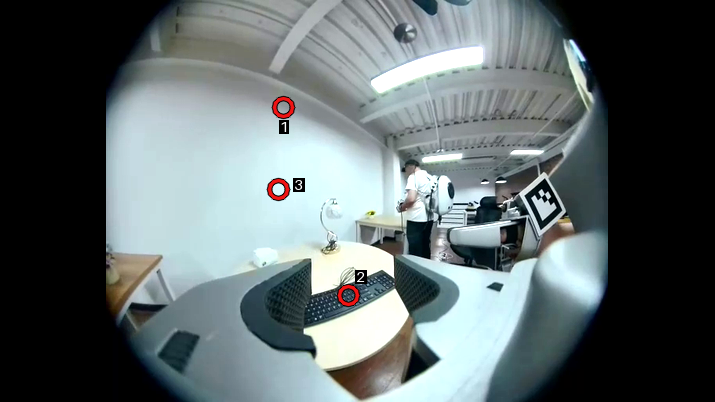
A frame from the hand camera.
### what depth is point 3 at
3.9 ft

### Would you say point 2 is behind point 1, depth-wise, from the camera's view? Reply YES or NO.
NO

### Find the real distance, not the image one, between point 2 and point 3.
4.1 ft

